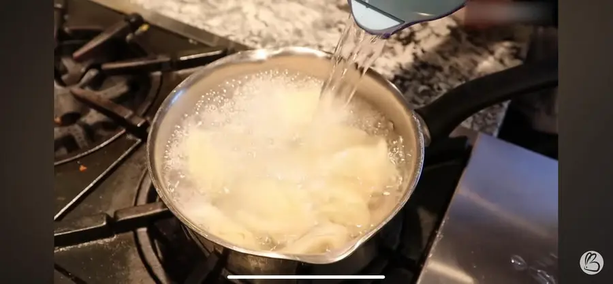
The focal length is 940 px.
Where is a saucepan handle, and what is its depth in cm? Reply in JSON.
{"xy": [486, 95], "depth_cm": 69.7}
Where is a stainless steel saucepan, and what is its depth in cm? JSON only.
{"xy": [368, 91], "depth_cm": 70.5}
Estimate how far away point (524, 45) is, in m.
0.812
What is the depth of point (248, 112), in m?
0.719
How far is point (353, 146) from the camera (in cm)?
69.4
